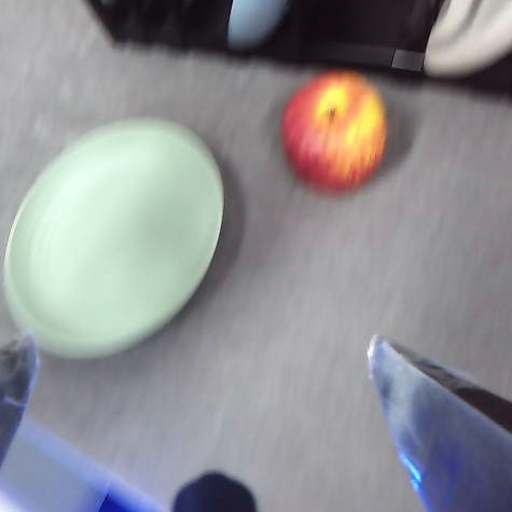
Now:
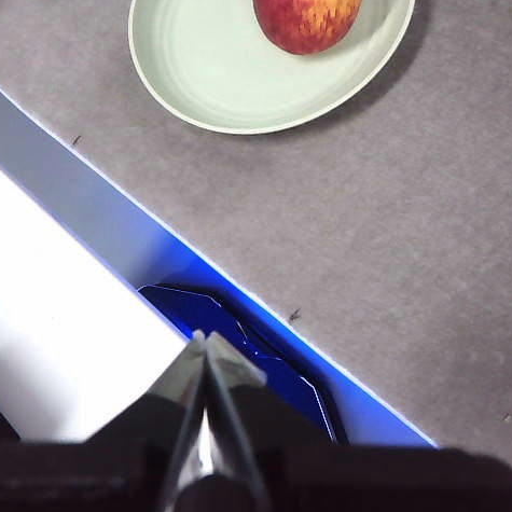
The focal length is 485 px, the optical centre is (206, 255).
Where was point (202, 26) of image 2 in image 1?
[71, 254]
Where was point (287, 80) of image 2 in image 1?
[144, 287]
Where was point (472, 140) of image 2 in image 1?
[299, 309]
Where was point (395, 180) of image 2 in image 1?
[246, 358]
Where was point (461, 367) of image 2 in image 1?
out of view
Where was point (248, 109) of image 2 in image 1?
[116, 319]
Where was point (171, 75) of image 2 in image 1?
[50, 302]
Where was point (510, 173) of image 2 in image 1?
[335, 331]
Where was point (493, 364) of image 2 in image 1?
out of view
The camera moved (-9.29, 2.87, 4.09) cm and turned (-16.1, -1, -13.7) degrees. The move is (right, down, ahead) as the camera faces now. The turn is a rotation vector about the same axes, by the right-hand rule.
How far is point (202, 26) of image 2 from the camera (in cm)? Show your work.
Match in image 1: (71, 254)
Lens distortion: small
Corrected for the turn = (71, 254) rotated by (16.1, 1, 13.7) degrees = (95, 82)
Shift in x = 95 - 202 = -107 px
Pixels from centre = 95 - 206 = -111 px
Depth = (focal length * move right - pixels from centre * move ahead) / shift = (485 * (-9.29) - (-111) * 4.09) / (-107) = (-4505.65 - (-453.99)) / (-107) = -4051.66 / (-107) = 37.9 cm
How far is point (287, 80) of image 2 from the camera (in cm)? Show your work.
Match in image 1: (144, 287)
Lens distortion: small
Corrected for the turn = (144, 287) rotated by (16.1, 1, 13.7) degrees = (162, 135)
Shift in x = 162 - 287 = -125 px
Pixels from centre = 162 - 206 = -44 px
Depth = (focal length * move right - pixels from centre * move ahead) / shift = (485 * (-9.29) - (-44) * 4.09) / (-125) = (-4505.65 - (-179.96)) / (-125) = -4325.69 / (-125) = 34.6 cm
